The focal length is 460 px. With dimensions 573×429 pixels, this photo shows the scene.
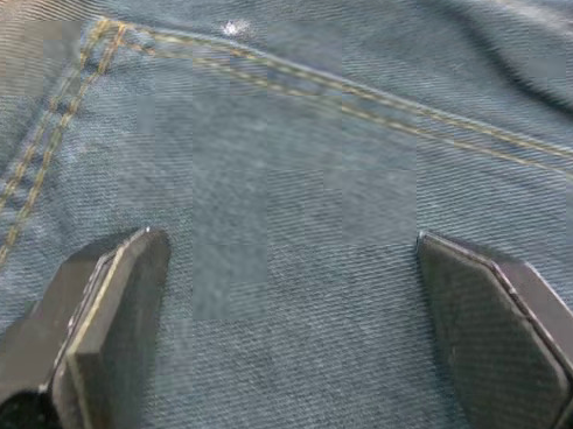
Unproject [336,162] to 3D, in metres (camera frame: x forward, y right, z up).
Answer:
(0.116, 0.012, 0.013)

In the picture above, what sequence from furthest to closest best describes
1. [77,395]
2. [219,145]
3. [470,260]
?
1. [219,145]
2. [470,260]
3. [77,395]

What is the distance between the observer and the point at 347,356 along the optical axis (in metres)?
0.094

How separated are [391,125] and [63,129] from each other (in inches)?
3.25

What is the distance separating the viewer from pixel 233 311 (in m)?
0.096

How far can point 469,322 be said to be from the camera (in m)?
0.082

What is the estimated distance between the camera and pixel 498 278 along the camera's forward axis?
0.243ft

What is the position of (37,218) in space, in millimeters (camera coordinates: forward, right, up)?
(98, -54, -1)

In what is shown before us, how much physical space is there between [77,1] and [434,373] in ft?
0.425

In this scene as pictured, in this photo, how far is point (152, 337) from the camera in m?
0.087

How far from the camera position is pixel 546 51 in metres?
0.132

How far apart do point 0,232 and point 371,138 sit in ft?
0.295

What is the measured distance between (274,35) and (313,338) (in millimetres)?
82

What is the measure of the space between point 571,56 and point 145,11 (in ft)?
0.392

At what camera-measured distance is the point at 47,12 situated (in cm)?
12.2

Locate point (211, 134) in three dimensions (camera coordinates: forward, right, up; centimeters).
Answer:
(11.5, -1.9, 2.0)

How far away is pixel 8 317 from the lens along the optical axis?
0.289 ft

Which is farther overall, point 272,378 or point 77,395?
point 272,378

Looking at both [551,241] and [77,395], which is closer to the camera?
[77,395]

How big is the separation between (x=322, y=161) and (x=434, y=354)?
52 mm

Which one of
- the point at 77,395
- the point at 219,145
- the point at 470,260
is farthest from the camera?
the point at 219,145

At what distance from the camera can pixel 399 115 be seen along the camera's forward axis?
0.411 feet
